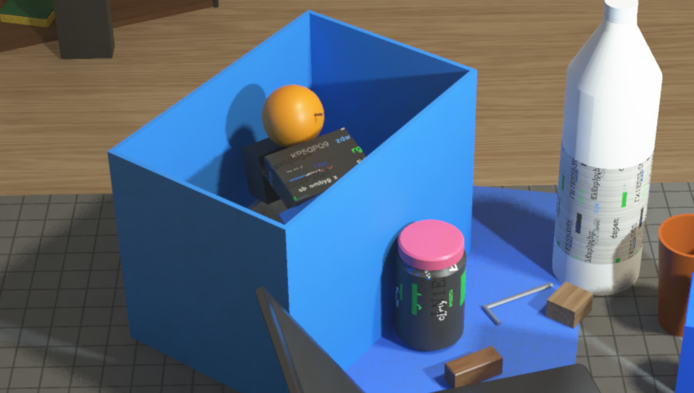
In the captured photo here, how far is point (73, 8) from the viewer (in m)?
3.298

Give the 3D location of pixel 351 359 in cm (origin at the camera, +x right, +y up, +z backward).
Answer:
(0.4, -15.4, -156.8)

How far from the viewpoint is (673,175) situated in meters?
3.021

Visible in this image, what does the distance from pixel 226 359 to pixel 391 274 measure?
0.178 m

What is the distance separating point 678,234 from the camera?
1589 millimetres

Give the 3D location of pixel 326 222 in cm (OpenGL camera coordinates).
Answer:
(-1.7, -2.2, -143.7)

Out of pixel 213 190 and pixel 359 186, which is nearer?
pixel 359 186

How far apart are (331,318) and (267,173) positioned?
0.531ft

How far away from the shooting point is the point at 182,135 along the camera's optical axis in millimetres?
1557

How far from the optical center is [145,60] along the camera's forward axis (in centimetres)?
336.4

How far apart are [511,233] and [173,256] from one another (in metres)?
0.402

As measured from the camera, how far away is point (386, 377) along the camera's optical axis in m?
1.558

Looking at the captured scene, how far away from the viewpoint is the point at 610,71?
1.507 metres

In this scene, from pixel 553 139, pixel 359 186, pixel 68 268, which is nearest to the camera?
pixel 359 186

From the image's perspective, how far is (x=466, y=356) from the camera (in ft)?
5.077

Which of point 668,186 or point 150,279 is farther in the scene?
point 668,186

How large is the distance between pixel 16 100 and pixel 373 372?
6.081 feet
